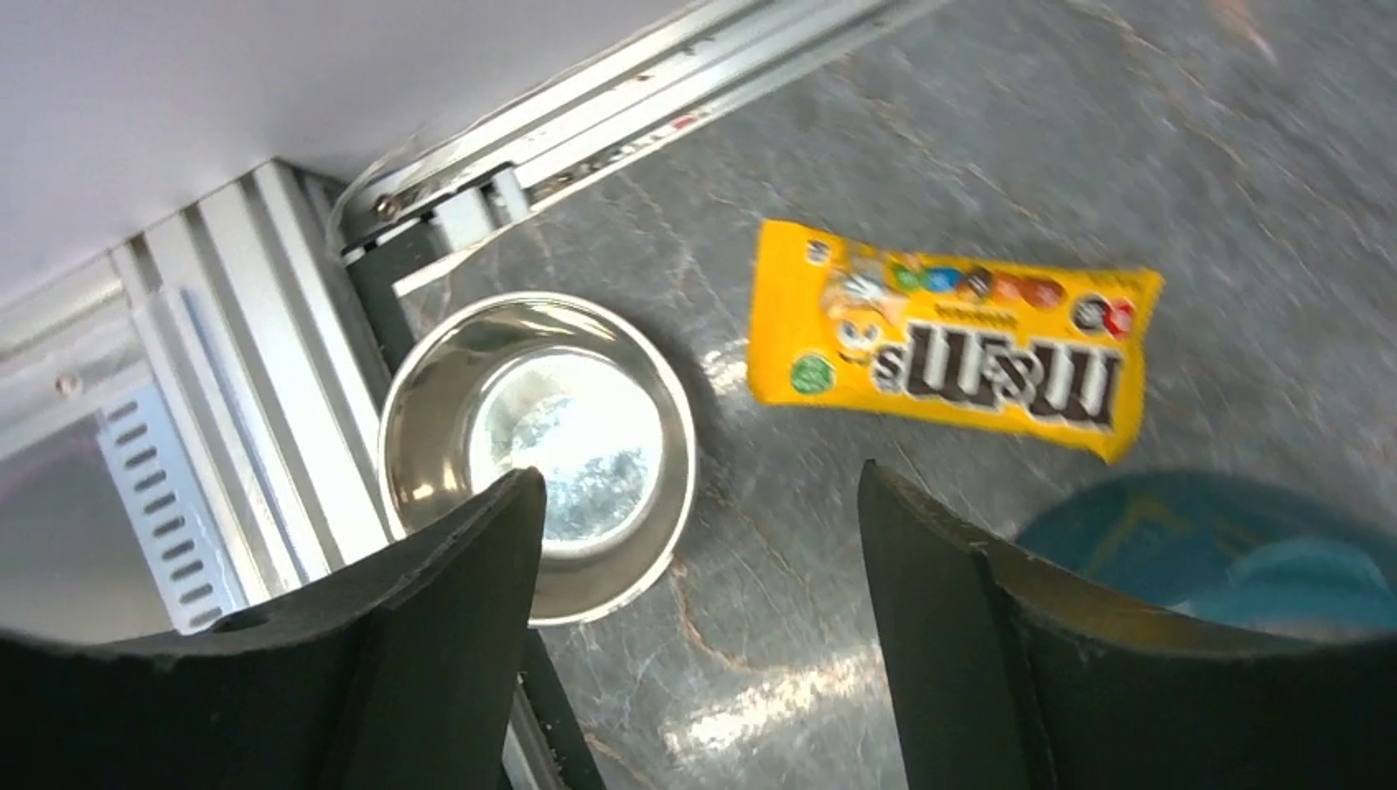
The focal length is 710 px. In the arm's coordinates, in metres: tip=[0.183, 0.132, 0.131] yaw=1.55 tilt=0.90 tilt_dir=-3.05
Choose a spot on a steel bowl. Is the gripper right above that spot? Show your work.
Steel bowl: pixel (536, 385)
Going straight down, the gripper lands at: (748, 448)
Offset right in the picture ~ -0.085 m
Offset up in the picture ~ 0.023 m
Picture right, in the arm's axes = (cos(yaw), sin(yaw)) = (cos(1.55), sin(1.55)) = (0.021, 1.000)
Picture up, in the arm's axes = (-sin(yaw), cos(yaw)) = (-1.000, 0.021)
Move = offset right * picture right + offset up * picture up = -0.085 * (0.021, 1.000) + 0.023 * (-1.000, 0.021) = (-0.025, -0.085) m
Target = tip + move = (0.183, 0.132) + (-0.025, -0.085) = (0.158, 0.047) m
Distance to move = sqrt((-0.025)**2 + (-0.085)**2) = 0.089 m
Lined up (within 0.02 m)? 0.089 >= 0.02, so no
